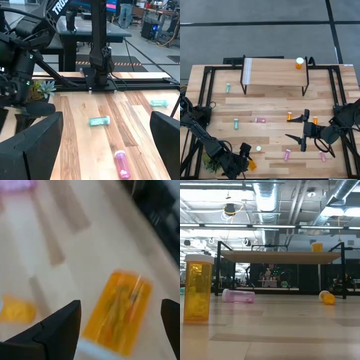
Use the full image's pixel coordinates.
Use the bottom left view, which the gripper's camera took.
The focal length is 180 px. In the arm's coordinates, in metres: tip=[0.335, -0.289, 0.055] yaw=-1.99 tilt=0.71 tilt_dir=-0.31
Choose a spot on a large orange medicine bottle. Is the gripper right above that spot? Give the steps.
Large orange medicine bottle: at (116, 313)
Going straight down, the gripper lands at: (121, 319)
Gap right in the image ≈ -0.005 m
Gap up in the image ≈ 0.006 m
Image right, in the arm's axes = (cos(yaw), sin(yaw)) = (cos(-1.99), sin(-1.99)) = (-0.407, -0.913)
Image up, in the arm's axes = (-sin(yaw), cos(yaw)) = (0.913, -0.407)
Move = gap right × image right + gap up × image up = -0.005 × (-0.407, -0.913) + 0.006 × (0.913, -0.407) = (0.008, 0.002) m
Target = tip + move = (0.335, -0.289) + (0.008, 0.002) = (0.343, -0.287) m
Length of the move = √(0.008² + 0.002²) = 0.008 m
Lined up (within 0.02 m)? 0.008 < 0.02, so yes
